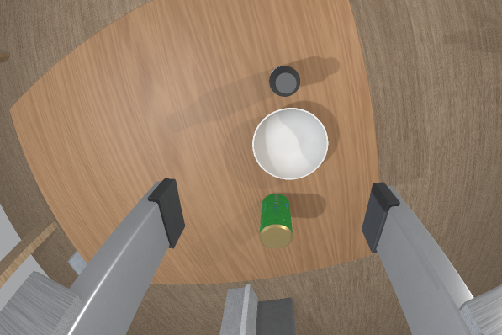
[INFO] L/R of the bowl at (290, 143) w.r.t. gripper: right
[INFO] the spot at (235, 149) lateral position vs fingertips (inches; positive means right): -3.4
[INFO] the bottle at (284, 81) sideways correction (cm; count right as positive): 1.3
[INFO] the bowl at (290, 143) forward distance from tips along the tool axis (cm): 38.8
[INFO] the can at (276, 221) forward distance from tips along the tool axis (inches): 11.1
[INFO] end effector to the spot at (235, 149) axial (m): 0.391
